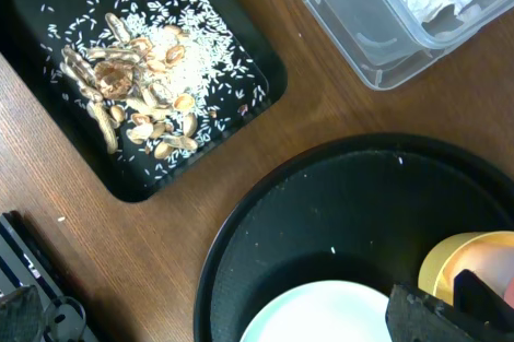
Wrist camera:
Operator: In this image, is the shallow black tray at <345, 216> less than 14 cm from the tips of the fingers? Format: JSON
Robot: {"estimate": false}
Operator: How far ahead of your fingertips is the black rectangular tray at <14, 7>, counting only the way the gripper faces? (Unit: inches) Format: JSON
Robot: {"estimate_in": 12.0}
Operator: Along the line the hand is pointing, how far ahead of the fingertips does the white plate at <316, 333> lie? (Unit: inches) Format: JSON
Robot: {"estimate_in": 7.1}
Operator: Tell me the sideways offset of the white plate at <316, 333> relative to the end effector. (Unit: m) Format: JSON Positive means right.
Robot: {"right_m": 0.099}
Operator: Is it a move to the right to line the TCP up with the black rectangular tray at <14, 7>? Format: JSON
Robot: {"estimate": false}
